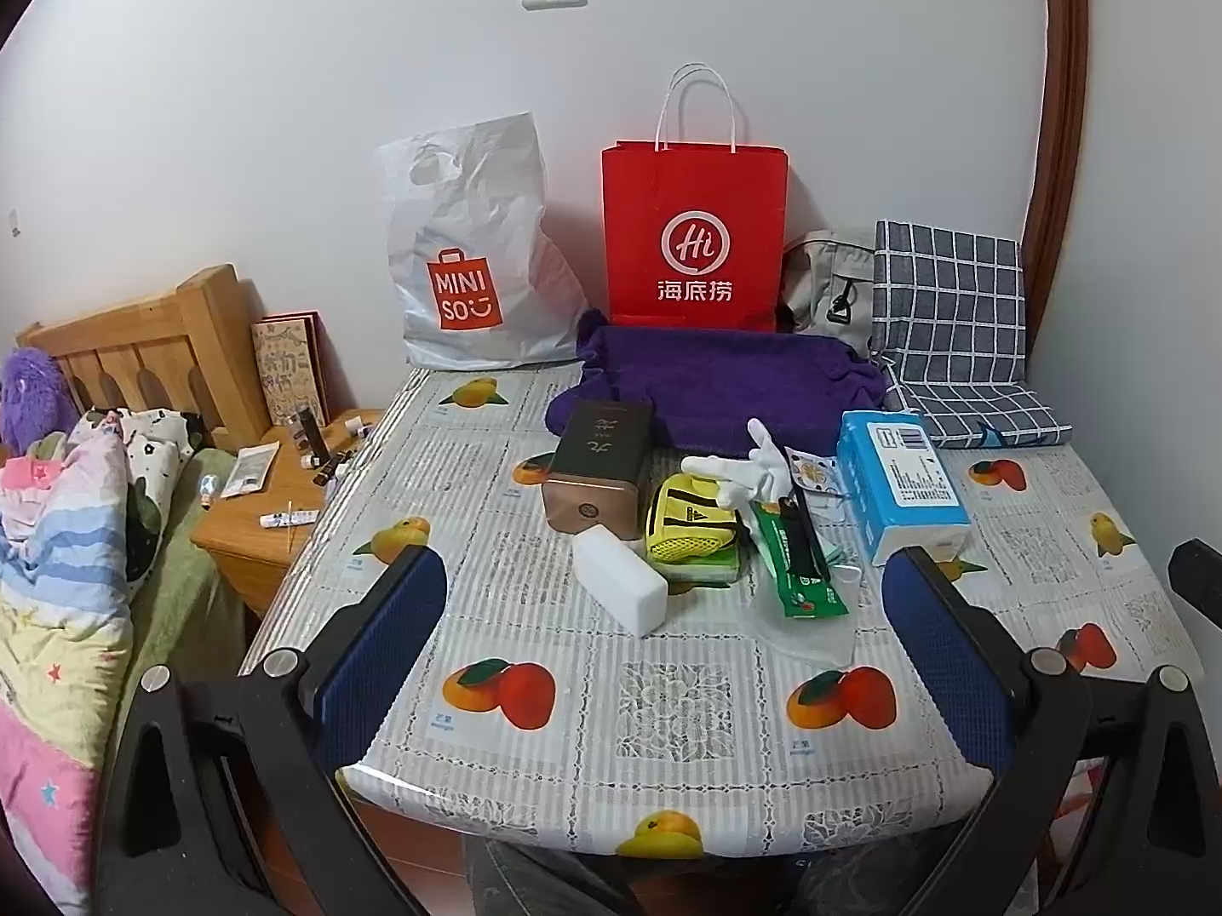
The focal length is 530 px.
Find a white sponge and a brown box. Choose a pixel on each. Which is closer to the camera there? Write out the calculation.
White sponge: at (620, 578), depth: about 35.2 cm
Brown box: at (600, 467), depth: about 43.3 cm
Depths: 35.2 < 43.3
Answer: white sponge
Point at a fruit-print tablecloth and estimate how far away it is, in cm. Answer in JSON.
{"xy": [667, 695], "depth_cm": 32.7}
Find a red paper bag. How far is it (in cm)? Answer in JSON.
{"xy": [694, 236], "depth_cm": 63.1}
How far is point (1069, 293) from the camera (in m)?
0.675
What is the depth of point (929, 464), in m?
0.446
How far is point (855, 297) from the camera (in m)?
0.673
